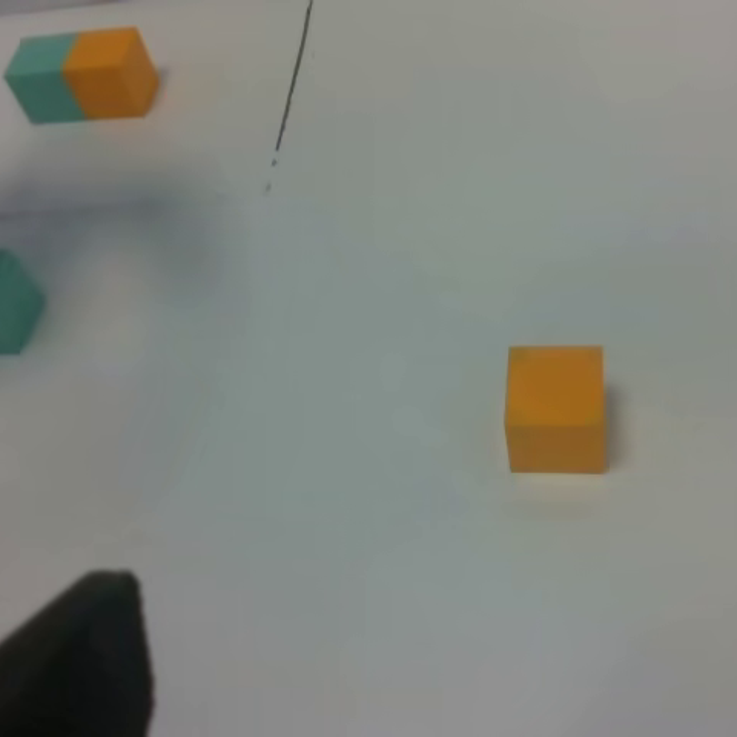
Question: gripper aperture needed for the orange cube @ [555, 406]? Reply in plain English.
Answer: The estimated width of the orange cube @ [555, 406] is 4.0 cm.

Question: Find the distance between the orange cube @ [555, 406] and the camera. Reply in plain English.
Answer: From the lens, the orange cube @ [555, 406] is about 37.8 cm away.

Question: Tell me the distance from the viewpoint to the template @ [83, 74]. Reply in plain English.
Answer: The range from the camera to the template @ [83, 74] is 58.3 cm.

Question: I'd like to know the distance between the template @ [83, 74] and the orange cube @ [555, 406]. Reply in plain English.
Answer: The template @ [83, 74] and the orange cube @ [555, 406] sit about 38.7 cm from each other.

